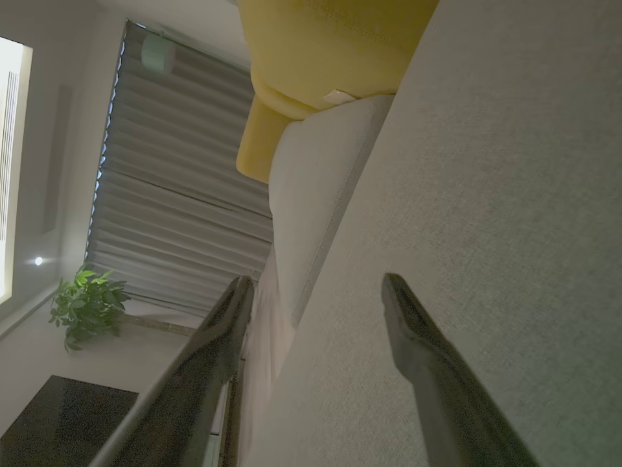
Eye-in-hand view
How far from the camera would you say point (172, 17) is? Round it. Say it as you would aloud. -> Eight feet.
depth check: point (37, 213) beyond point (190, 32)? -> Yes.
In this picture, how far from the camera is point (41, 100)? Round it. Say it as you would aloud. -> Nine feet.
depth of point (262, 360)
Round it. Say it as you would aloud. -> Eight feet.
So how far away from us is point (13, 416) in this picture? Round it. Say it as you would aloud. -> Seven feet.
